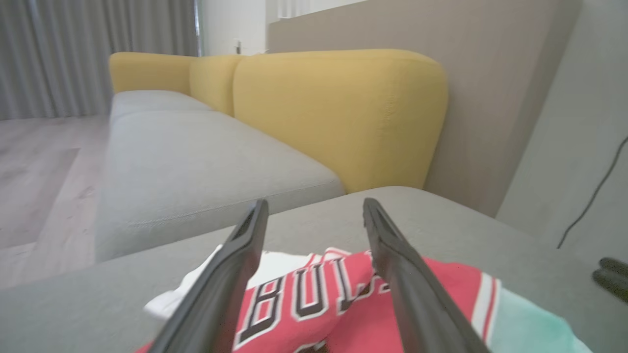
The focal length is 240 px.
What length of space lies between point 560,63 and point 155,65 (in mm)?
2714

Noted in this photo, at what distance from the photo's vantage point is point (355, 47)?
3.278 ft

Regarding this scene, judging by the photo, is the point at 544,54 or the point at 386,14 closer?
the point at 544,54

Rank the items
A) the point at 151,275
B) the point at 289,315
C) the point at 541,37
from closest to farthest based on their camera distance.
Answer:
the point at 289,315 → the point at 151,275 → the point at 541,37

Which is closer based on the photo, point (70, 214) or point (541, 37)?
point (541, 37)

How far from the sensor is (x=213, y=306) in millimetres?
61

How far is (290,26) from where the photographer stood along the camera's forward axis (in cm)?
134.7

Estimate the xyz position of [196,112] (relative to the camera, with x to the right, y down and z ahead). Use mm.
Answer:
(-612, -393, 1232)

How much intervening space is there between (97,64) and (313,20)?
2.738 meters

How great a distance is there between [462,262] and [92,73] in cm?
364.8

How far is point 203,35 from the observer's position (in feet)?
8.842

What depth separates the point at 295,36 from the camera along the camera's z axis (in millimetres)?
1325

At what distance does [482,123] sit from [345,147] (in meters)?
0.399

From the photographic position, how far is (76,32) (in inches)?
89.79

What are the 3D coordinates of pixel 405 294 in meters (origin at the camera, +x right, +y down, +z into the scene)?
(0.025, 0.030, 0.066)

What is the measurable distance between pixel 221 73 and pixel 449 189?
1421mm

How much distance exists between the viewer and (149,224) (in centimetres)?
41.6

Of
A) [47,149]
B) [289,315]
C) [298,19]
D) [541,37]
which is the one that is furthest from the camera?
[47,149]

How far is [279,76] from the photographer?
96.3cm

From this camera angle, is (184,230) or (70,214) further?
(70,214)

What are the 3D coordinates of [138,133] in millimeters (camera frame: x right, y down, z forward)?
(-611, -188, 816)

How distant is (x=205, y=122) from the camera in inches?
40.47

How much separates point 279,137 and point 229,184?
0.521m
